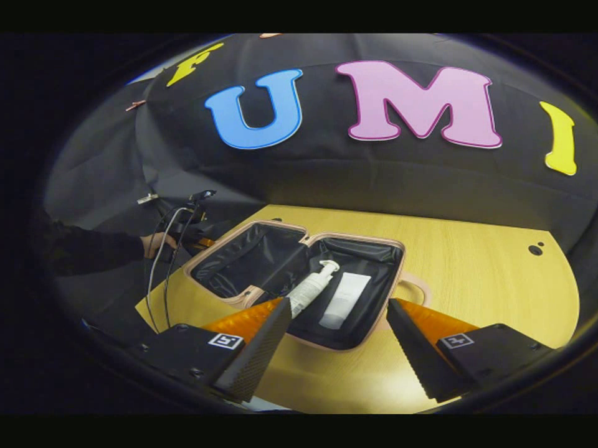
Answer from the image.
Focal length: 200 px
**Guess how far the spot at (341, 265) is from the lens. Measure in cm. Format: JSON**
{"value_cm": 45.1}

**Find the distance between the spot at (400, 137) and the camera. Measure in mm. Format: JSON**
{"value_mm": 369}

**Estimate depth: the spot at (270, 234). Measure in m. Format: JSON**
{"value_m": 0.557}

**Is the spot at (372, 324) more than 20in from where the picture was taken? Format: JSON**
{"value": false}

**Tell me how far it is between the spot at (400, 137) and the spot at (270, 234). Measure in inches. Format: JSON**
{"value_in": 17.6}

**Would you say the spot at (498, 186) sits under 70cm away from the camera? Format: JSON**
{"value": true}

